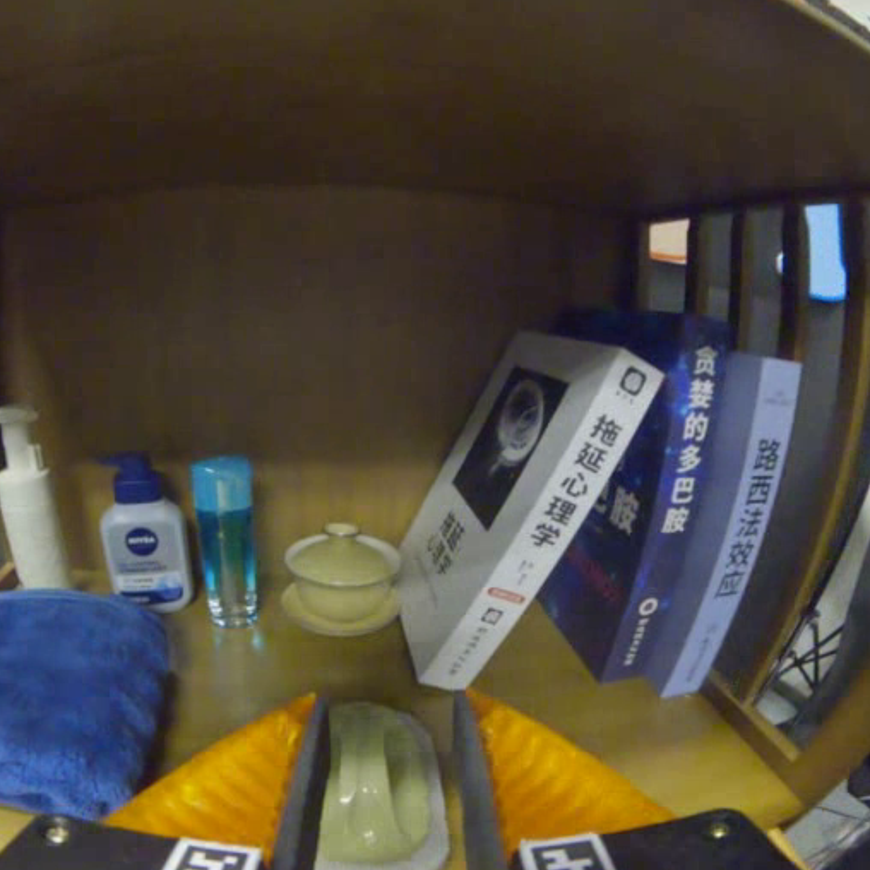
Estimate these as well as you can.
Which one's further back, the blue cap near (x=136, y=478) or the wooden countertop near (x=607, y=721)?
The blue cap.
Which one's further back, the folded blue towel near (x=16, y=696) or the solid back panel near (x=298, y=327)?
The solid back panel.
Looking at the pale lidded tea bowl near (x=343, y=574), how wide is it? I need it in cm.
Approx. 7.1 centimetres.
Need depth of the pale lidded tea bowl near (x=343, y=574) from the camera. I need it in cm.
Approx. 36.2 centimetres.
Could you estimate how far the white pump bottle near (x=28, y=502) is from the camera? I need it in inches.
Approx. 13.6 inches.
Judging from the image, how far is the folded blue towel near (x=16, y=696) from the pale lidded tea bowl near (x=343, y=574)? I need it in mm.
Approx. 221 millimetres.
